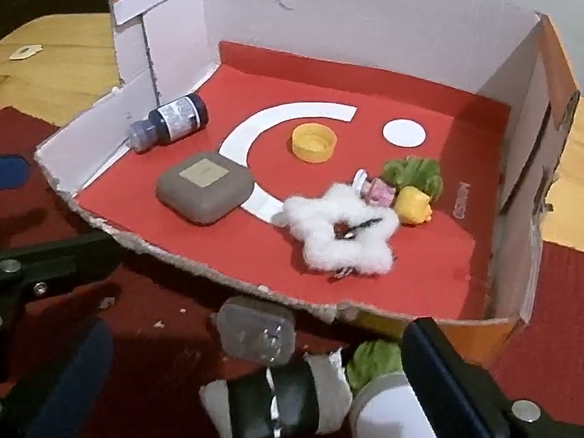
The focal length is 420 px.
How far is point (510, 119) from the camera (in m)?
0.268
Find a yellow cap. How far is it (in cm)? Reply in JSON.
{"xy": [313, 143], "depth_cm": 28.1}
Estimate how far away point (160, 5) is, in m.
0.288
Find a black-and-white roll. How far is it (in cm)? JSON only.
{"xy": [281, 405], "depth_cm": 15.6}
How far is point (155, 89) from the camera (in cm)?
32.0
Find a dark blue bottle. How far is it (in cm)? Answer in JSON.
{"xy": [171, 120], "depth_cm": 28.7}
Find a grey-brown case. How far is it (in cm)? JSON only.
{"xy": [205, 187], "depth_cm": 23.7}
